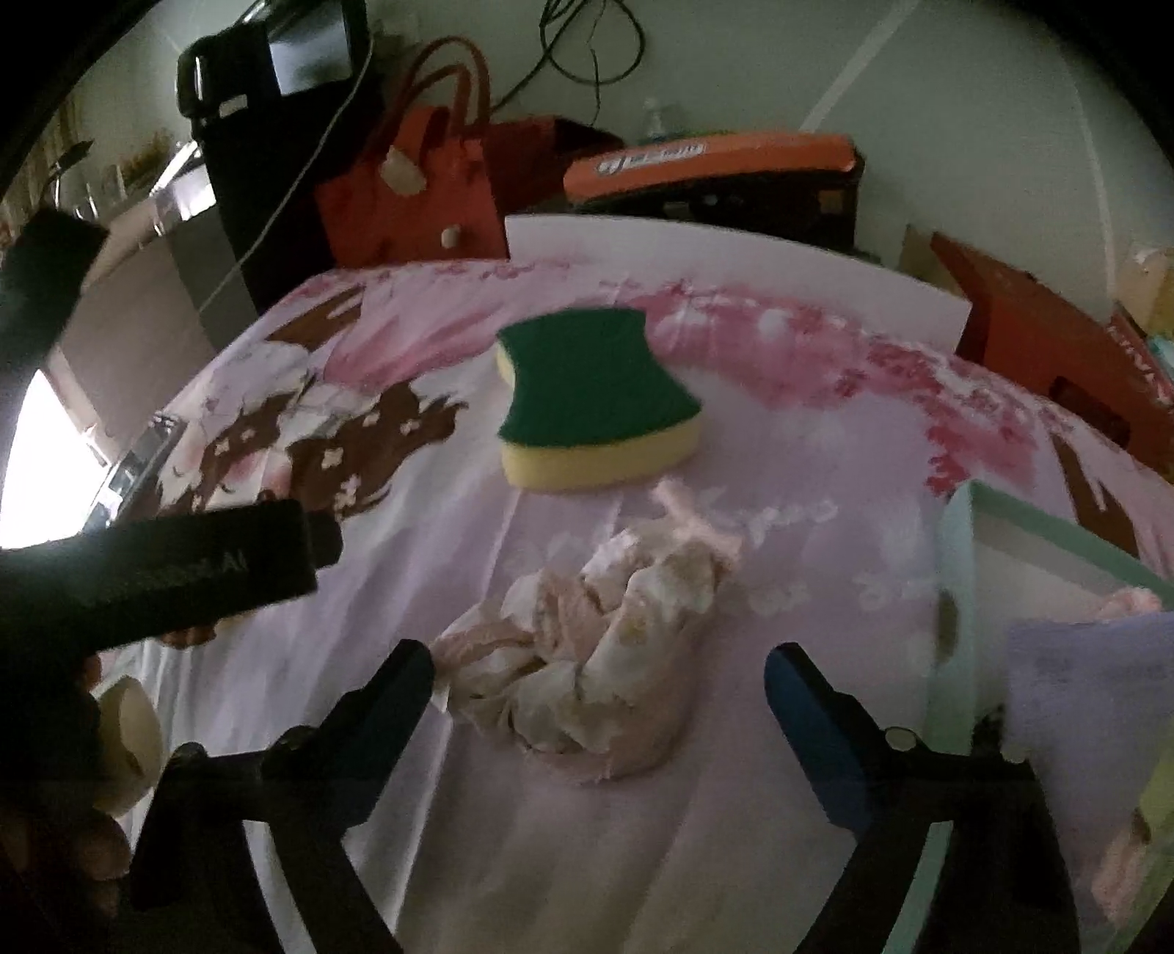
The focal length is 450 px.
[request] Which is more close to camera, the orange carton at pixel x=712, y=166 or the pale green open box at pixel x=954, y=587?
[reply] The pale green open box
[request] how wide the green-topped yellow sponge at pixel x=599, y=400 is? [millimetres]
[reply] Around 68 mm
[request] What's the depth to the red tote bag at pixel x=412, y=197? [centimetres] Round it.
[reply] Around 37 cm
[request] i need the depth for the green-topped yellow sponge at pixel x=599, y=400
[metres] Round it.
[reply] Around 0.16 m
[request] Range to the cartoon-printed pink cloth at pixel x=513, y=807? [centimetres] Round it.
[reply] Around 10 cm
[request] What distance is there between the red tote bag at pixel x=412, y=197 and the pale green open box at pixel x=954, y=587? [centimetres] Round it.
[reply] Around 55 cm
